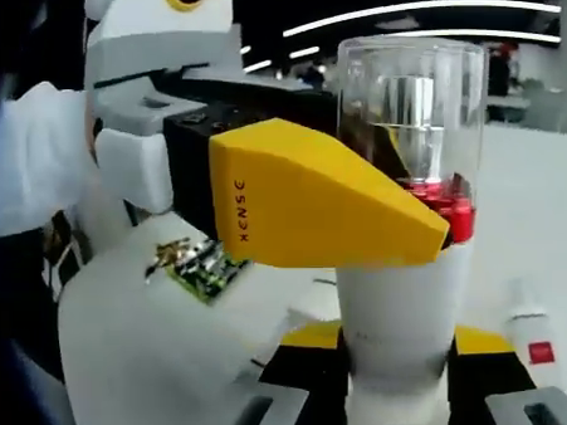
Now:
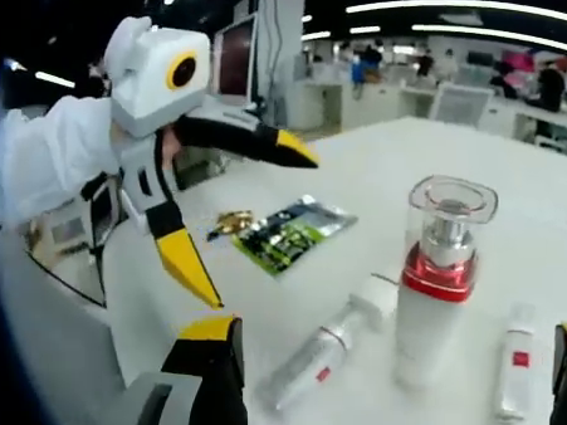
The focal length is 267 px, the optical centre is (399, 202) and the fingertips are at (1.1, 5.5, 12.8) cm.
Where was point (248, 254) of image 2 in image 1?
[182, 284]
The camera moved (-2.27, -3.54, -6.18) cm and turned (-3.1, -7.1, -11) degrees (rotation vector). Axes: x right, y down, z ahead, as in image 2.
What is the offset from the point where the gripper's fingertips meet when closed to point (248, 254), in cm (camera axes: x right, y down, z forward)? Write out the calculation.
Same point in image 1: (182, 284)
Lens distortion: noticeable, but triangulation still works here
With the camera's turn undone = (182, 284) rotated by (3.1, 7.1, 11) degrees = (225, 227)
Parallax in y = 227 − 254 = -27 px
Pixels from centre = 227 − 202 = 25 px
Depth = (focal length × move down − pixels from centre × move ahead) ÷ parallax = (267 × (-3.54) − 25 × (-6.18)) ÷ (-27) = (-945.18 − (-154.5)) ÷ (-27) = -790.68 ÷ (-27) = 29.3 cm
Right of the camera ≈ -19.0 cm
Down from the camera ≈ 6.6 cm
From the fingertips = (right, down, depth) − fingertips = (-19.0, 6.6, 29.3) − (1.1, 5.5, 12.8) = (-20.1, 1.1, 16.5) cm
Between the fingers? no
